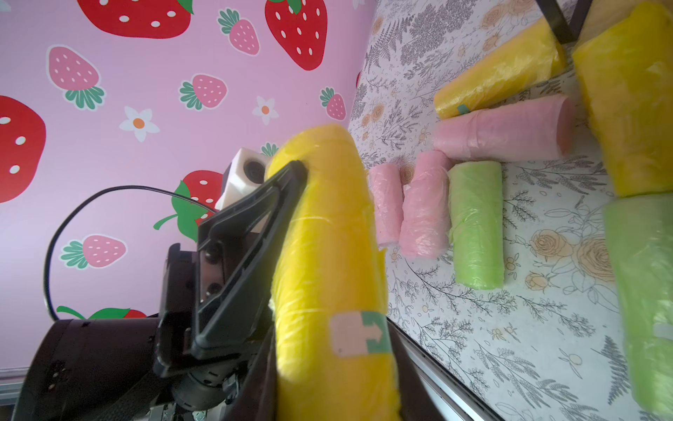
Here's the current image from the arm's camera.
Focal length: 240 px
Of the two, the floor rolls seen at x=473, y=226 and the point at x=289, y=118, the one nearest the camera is the floor rolls seen at x=473, y=226.
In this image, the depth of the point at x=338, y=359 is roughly 2.7 inches.
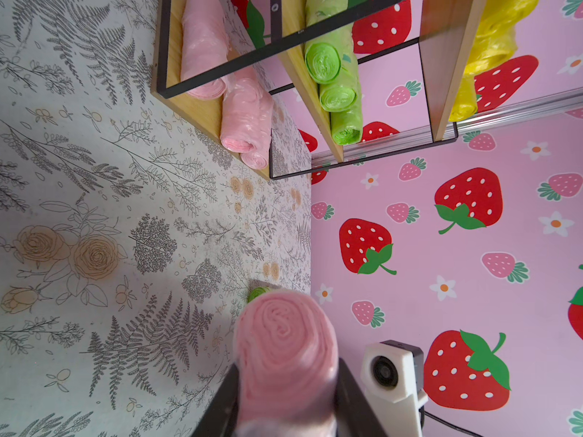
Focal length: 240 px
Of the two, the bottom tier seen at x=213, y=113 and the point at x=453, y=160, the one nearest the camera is the bottom tier seen at x=213, y=113.
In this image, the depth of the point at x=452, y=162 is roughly 29.2 inches.
